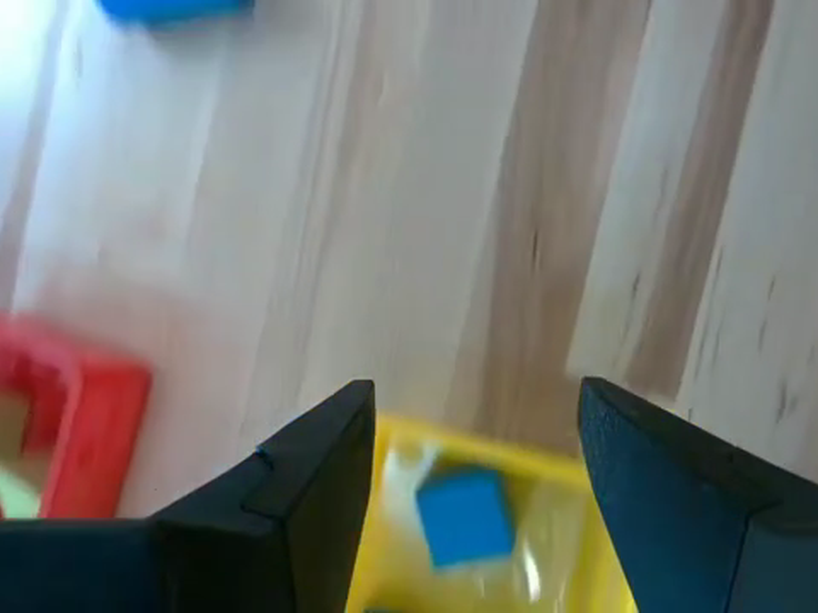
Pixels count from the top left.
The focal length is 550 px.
Given the gripper's current pointing direction, how far ahead of the fingertips is the yellow tray at 559,578? Use m. Tell me briefly. Answer: Roughly 0.077 m.
you're the gripper. is the small blue wooden cube at 460,501 less than 0.22 m from your fingertips? Yes or no? Answer: yes
In the wrist camera image, what side-to-side and up-down translation aligns the tool tip with the yellow tray at 559,578? Use m. Tell me briefly. Answer: 0.041 m right and 0.123 m down, roughly.
